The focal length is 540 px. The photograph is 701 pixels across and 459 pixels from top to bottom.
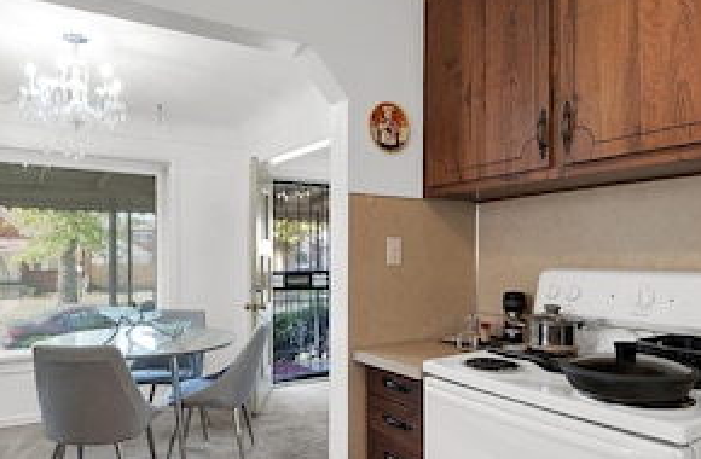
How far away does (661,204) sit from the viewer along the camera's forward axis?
76.9 inches

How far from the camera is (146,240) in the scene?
4.50 metres

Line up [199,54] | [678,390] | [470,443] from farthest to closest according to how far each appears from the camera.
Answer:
[199,54] > [470,443] > [678,390]

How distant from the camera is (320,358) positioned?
5526 millimetres

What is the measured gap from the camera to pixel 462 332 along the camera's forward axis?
7.53 feet

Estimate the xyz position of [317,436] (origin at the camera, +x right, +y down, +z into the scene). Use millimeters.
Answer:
(-254, 1466, 3689)

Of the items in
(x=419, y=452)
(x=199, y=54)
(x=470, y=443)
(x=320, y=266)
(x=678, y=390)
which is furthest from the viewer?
(x=320, y=266)

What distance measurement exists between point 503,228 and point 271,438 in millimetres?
2197

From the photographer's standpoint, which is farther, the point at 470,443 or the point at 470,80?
the point at 470,80

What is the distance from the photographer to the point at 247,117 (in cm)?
446

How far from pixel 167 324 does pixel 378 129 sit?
6.72ft

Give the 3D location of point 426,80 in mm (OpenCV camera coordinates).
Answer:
(312, -636, 2440)

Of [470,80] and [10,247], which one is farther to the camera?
[10,247]

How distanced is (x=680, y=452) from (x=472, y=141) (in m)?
1.33

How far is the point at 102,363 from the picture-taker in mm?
2197

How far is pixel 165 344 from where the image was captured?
2926 mm

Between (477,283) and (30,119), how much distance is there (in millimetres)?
3431

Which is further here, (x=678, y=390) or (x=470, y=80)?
(x=470, y=80)

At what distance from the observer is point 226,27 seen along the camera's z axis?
76.6 inches

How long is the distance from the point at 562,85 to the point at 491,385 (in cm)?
103

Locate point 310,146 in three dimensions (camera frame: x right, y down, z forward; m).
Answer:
(-0.31, -0.57, 3.85)

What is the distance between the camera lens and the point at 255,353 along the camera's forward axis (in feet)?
10.2

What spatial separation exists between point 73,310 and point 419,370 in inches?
131
